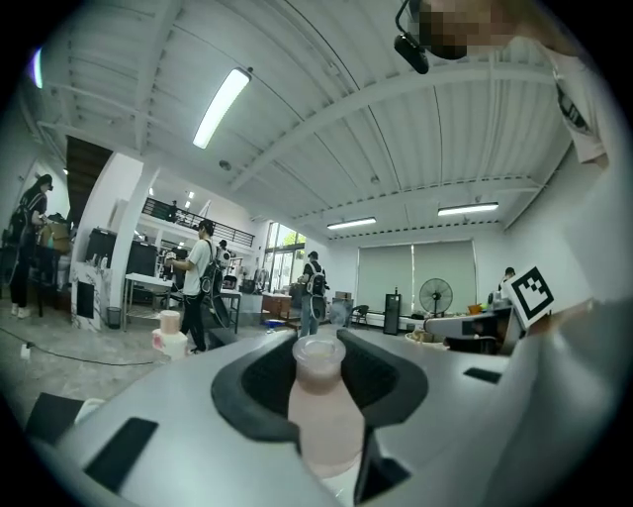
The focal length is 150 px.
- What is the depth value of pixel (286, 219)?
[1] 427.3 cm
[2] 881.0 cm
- [1]
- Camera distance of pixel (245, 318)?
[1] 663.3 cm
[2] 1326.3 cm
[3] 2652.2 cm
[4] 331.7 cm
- [4]
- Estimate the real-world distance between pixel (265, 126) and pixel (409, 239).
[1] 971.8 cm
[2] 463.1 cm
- [2]
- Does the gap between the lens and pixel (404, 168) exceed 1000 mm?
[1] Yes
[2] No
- [1]
